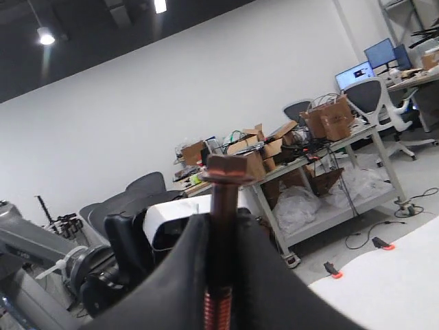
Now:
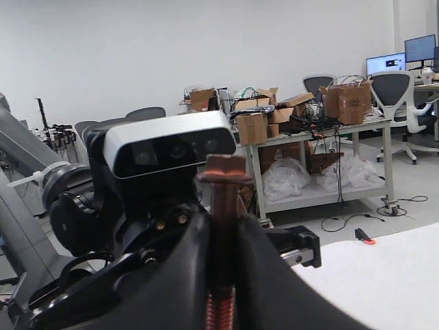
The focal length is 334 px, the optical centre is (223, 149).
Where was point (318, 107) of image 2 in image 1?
[305, 131]
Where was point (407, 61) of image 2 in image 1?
[373, 67]
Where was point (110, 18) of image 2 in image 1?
[89, 104]
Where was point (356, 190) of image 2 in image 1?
[367, 200]
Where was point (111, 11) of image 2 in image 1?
[89, 98]
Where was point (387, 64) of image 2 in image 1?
[356, 75]
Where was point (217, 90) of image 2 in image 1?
[206, 141]
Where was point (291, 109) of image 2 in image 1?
[280, 140]
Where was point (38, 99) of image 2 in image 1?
[38, 196]
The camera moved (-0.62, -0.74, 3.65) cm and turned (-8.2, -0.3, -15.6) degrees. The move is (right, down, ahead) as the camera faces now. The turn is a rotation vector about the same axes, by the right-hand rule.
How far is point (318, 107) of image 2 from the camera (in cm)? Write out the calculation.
In image 1: (305, 131)
Lens distortion: small
Corrected for the turn = (305, 131) rotated by (8.2, 0.3, 15.6) degrees = (316, 106)
Disparity in x = 316 - 318 = -2 px, too small to triangulate
Depth ≈ 256.3 cm
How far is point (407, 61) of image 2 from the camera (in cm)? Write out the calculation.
In image 1: (373, 67)
Lens distortion: small
Corrected for the turn = (373, 67) rotated by (8.2, 0.3, 15.6) degrees = (405, 61)
Disparity in x = 405 - 407 = -2 px, too small to triangulate
Depth ≈ 384.1 cm
